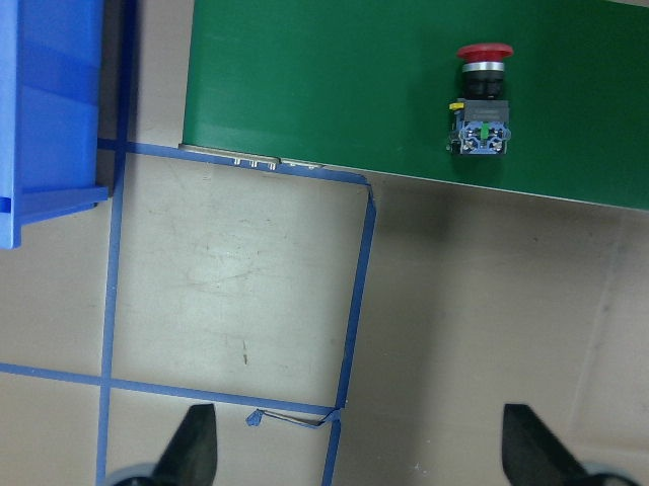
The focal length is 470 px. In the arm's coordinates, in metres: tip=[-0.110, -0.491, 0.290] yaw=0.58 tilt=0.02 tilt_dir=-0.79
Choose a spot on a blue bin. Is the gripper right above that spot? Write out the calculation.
Blue bin: at (51, 46)
Going straight down, the gripper lands at: (341, 264)
Offset right in the image ≈ -0.211 m
Offset up in the image ≈ 0.182 m
Image right, in the arm's axes = (cos(yaw), sin(yaw)) = (cos(0.58), sin(0.58)) = (0.836, 0.548)
Image up, in the arm's axes = (-sin(yaw), cos(yaw)) = (-0.548, 0.836)
Move = offset right × image right + offset up × image up = -0.211 × (0.836, 0.548) + 0.182 × (-0.548, 0.836) = (-0.276, 0.037) m
Goal = tip + move = (-0.110, -0.491) + (-0.276, 0.037) = (-0.386, -0.454) m
Length of the move = √((-0.276)² + 0.037²) = 0.278 m
Lined up (within 0.02 m)? 0.278 ≥ 0.02, so no
